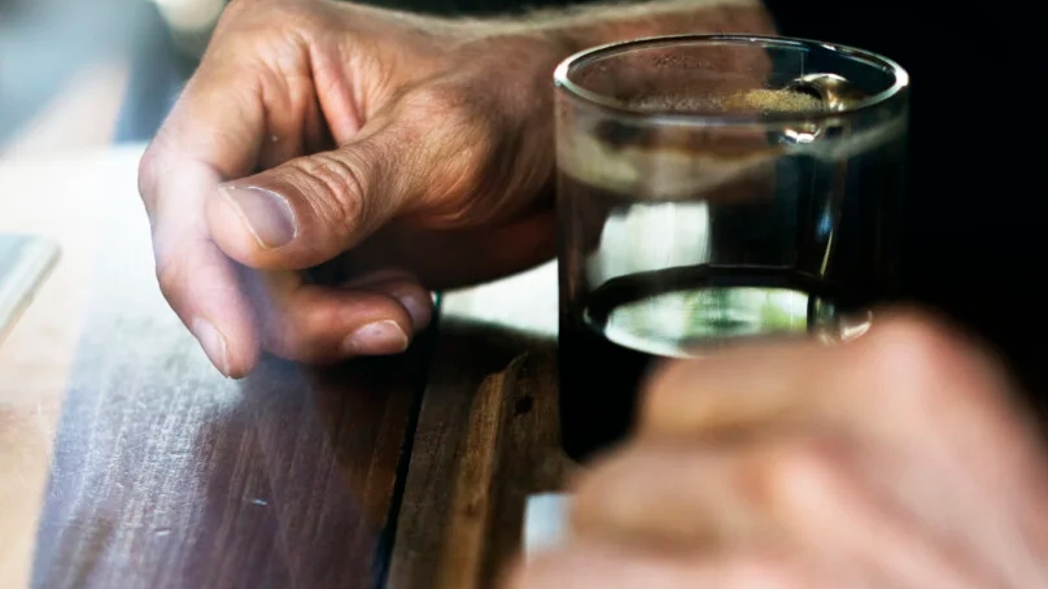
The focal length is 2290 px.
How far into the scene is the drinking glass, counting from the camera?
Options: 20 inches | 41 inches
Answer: 20 inches
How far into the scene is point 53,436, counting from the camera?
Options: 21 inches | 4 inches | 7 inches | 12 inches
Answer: 21 inches
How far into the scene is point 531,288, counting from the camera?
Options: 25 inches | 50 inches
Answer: 25 inches
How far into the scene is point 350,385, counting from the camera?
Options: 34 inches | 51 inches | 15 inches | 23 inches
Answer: 23 inches
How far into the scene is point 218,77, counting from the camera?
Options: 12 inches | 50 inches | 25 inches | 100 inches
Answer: 25 inches
